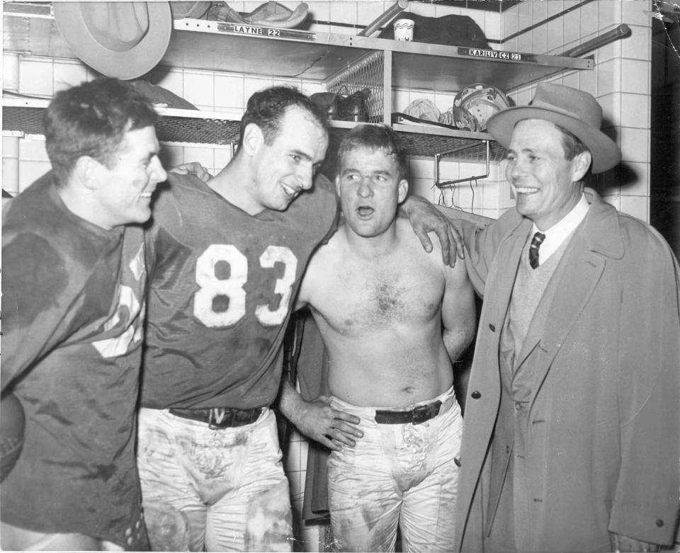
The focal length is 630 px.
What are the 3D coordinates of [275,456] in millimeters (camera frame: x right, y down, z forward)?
(-211, 585, 2057)

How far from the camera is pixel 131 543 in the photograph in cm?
167

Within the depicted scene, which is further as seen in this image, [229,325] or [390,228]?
[390,228]

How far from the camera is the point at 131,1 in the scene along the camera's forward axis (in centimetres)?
211

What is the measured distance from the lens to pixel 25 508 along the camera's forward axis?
1.50m

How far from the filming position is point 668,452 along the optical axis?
1927 mm

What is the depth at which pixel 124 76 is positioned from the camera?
2178mm

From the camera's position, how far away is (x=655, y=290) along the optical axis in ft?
6.34

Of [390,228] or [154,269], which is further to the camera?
[390,228]

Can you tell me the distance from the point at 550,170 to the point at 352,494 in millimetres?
1309

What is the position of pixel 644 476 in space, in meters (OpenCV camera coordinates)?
(0.93, 0.61, 1.92)

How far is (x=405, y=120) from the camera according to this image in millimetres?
3031

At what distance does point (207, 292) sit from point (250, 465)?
22.7 inches

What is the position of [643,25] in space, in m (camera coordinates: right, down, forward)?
(1.46, -1.21, 3.05)

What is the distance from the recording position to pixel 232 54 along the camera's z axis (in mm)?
3006

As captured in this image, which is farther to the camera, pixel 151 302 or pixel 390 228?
pixel 390 228

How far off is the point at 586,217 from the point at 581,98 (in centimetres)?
40

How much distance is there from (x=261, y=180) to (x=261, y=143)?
0.12 m

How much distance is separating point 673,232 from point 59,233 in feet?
9.56

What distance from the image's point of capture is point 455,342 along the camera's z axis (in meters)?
2.56

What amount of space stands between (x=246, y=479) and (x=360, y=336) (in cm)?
64

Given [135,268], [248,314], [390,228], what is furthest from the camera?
[390,228]

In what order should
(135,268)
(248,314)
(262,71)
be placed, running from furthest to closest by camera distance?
(262,71) > (248,314) > (135,268)
